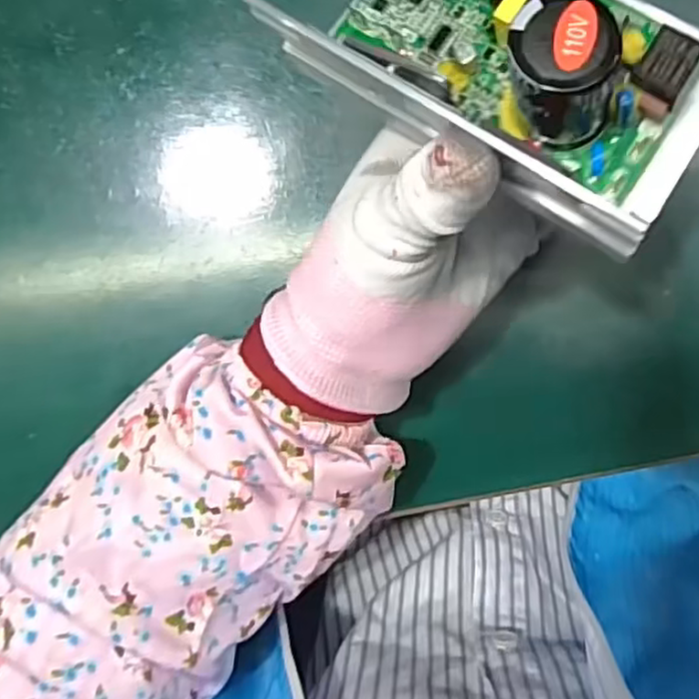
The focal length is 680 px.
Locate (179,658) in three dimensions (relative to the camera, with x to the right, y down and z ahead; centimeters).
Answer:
(-5.4, 10.3, 28.3)

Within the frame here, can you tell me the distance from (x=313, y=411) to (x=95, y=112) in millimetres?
176

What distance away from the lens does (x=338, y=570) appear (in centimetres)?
40.0

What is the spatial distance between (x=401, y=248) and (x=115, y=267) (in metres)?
0.166

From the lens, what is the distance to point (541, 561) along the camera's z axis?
0.350 meters

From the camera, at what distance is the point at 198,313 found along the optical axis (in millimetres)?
329

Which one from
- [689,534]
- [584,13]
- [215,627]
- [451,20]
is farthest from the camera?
[689,534]

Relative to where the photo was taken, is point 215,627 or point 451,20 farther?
point 215,627

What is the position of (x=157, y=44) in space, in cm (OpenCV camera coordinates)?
(-8.7, -14.3, 31.8)

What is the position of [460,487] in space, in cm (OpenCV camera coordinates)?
(5.4, 6.0, 32.2)

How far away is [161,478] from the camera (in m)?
0.265

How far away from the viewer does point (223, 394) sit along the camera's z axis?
0.856 feet

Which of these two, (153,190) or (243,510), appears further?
(153,190)

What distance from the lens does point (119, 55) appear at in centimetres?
31.9

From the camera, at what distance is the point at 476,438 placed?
1.049ft

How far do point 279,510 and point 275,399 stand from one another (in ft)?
0.136

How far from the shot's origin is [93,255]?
0.329 metres

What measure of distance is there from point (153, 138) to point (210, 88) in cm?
3.4

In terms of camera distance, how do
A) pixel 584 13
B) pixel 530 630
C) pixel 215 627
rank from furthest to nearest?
pixel 530 630, pixel 215 627, pixel 584 13

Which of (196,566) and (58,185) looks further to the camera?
(58,185)

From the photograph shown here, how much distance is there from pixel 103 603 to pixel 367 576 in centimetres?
15.8

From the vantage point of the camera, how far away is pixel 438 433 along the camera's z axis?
0.321m

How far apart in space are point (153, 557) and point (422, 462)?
0.114 metres
